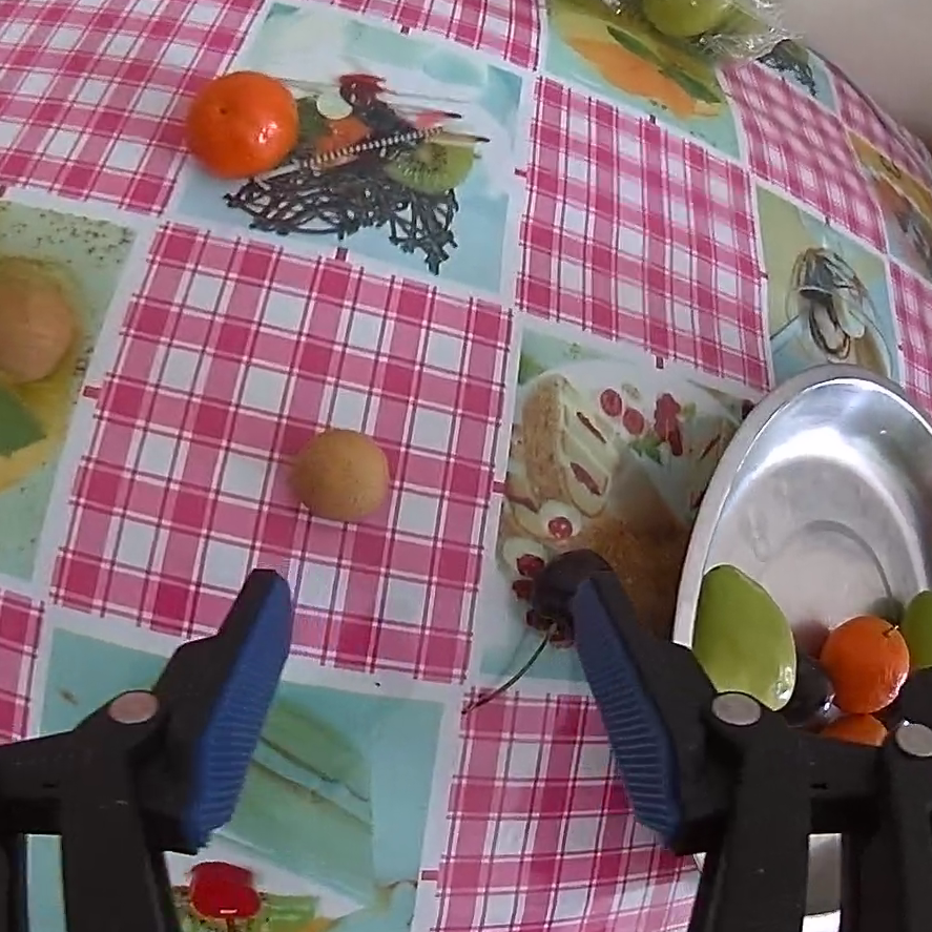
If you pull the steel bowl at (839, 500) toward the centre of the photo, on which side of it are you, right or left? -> Left.
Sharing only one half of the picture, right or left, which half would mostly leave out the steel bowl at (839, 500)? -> Left.
